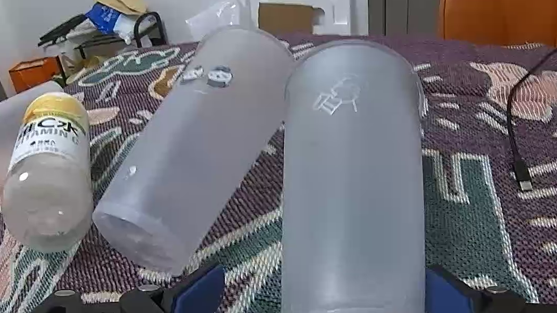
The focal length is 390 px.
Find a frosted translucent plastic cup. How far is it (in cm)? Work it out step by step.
Pixel: (352, 195)
Endpoints: (283, 203), (424, 206)
Apparent size = √((424 − 283)² + (206 − 203)²) = 141 px
Real size ≈ 5.1 cm
Depth = focal length × real size ÷ apparent size = 390 × 5.1 ÷ 141 = 14.1 cm
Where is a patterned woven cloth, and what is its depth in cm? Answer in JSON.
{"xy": [544, 206], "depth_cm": 20.5}
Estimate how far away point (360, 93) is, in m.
0.160
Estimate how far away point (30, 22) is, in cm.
165.6
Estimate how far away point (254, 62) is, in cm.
22.5
